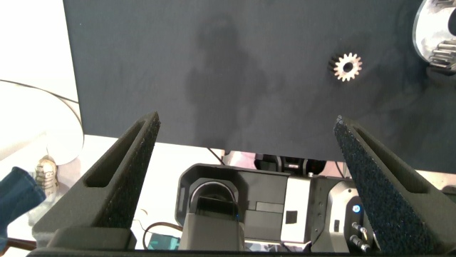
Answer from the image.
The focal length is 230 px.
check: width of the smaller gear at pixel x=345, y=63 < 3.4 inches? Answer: yes
